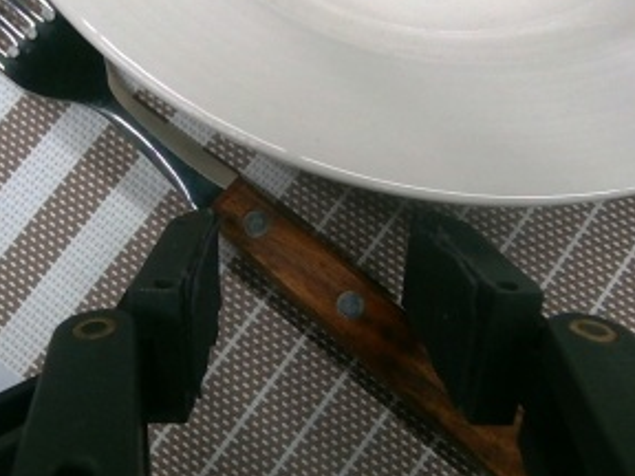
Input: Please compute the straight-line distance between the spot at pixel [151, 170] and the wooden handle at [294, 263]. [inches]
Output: Approx. 1.7 inches.
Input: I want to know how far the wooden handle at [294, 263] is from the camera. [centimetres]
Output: Approx. 11.1 centimetres.
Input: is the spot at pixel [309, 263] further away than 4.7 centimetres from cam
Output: Yes.
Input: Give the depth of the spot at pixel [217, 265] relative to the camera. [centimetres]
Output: Approx. 8.9 centimetres.
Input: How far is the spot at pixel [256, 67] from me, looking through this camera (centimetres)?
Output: Approx. 8.7 centimetres.
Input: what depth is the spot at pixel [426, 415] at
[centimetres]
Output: Approx. 9.7 centimetres.
